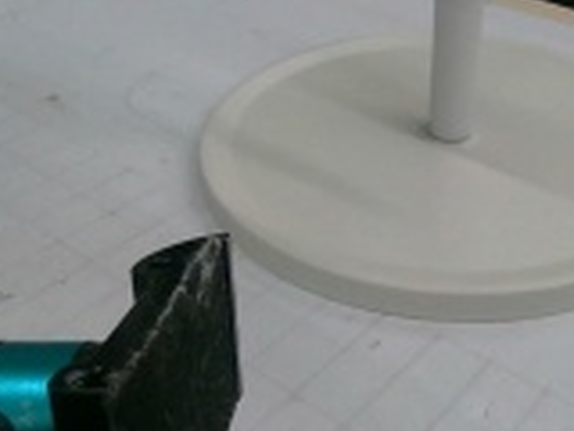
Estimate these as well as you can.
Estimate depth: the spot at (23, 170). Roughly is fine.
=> About 34 centimeters
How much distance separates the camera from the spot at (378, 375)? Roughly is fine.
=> About 23 centimeters
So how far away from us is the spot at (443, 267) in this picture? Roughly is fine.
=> About 26 centimeters
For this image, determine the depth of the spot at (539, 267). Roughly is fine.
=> About 25 centimeters
